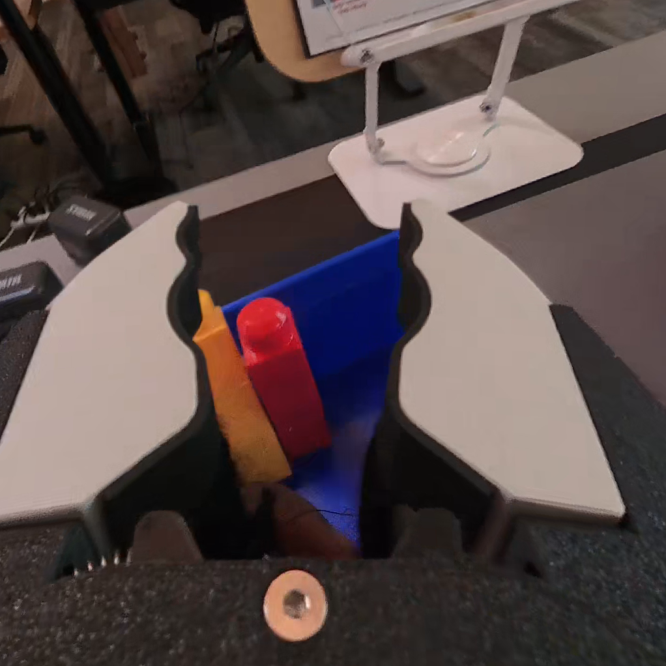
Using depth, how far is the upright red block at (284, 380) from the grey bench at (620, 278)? about 28.6 cm
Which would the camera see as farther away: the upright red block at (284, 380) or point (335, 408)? point (335, 408)
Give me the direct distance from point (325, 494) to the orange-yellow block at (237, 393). about 9.4 cm
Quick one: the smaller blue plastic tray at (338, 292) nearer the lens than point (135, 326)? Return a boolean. false
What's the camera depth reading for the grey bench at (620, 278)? about 42.3 cm
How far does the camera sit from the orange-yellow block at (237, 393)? about 31.2 cm
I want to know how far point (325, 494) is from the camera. about 35.6 cm
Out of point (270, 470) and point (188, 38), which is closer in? point (270, 470)
